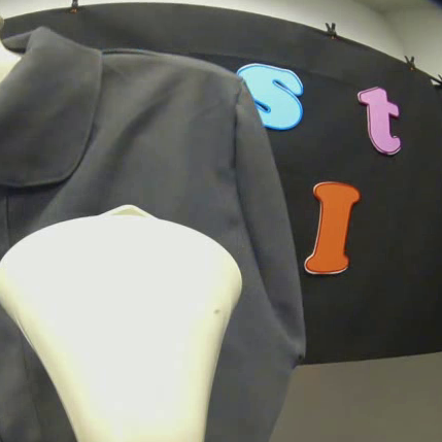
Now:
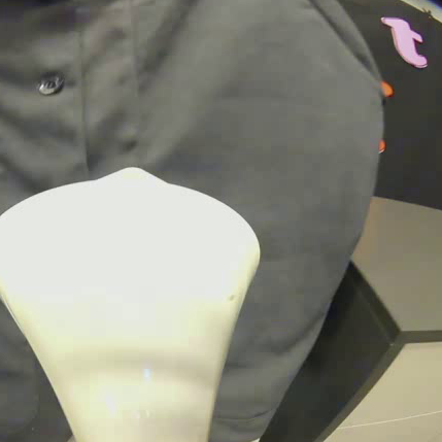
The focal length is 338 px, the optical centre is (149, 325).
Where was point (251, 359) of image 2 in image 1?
out of view
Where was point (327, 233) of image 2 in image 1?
out of view
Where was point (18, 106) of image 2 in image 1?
out of view
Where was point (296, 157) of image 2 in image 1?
hidden
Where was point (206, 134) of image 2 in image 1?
hidden
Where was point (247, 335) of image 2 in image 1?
out of view
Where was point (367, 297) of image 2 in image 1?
out of view
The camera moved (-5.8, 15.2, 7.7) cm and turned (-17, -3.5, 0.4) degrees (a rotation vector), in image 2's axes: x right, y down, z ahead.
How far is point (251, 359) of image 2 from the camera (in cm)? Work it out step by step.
Match in image 1: out of view, so can't triangulate
Depth ≈ 29.1 cm
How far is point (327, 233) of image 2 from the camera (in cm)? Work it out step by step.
Match in image 1: out of view, so can't triangulate
Depth ≈ 21.5 cm
